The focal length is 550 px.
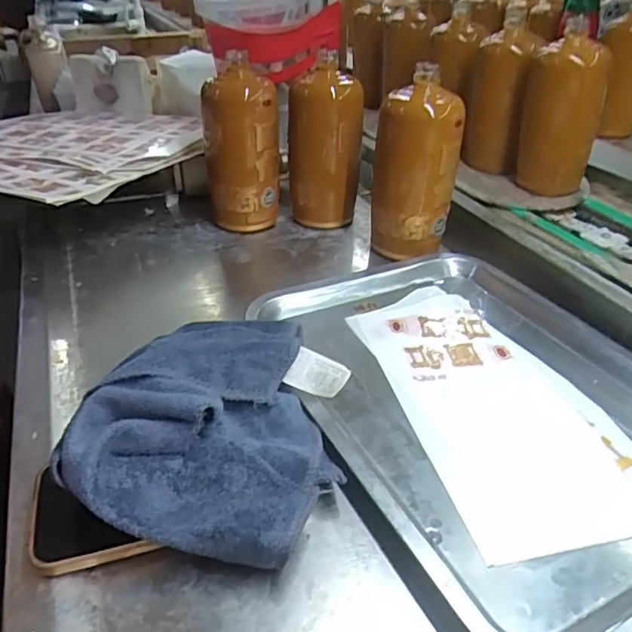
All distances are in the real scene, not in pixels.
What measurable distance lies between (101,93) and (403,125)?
517 millimetres

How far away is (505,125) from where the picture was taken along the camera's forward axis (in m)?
0.760

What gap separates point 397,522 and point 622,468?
0.559 ft

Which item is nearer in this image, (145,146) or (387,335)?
(387,335)

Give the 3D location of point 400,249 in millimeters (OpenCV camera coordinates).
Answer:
(93, -73, 602)

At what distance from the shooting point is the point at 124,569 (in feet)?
0.978

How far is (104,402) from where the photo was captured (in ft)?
1.000

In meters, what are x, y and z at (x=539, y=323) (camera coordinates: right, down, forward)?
(0.205, 0.007, 0.505)

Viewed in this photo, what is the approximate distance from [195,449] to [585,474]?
254 mm

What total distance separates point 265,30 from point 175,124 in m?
0.178

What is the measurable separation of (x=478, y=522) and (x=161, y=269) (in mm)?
397

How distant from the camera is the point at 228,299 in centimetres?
54.0

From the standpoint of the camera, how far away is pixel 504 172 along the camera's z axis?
78.7 cm

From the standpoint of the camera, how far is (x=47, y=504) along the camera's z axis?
31.8cm

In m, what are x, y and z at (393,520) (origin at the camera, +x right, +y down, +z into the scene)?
(0.043, 0.114, 0.306)

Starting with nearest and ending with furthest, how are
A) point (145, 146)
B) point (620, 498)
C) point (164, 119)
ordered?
point (620, 498) → point (145, 146) → point (164, 119)

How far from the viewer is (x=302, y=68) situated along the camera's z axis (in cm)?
73.3

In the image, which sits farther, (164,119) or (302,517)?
(164,119)

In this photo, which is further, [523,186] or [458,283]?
[523,186]

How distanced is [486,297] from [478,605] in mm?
317

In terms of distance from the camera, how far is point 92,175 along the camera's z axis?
0.584 m

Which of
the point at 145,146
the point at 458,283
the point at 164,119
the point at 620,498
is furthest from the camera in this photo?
the point at 164,119

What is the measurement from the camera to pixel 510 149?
0.762m
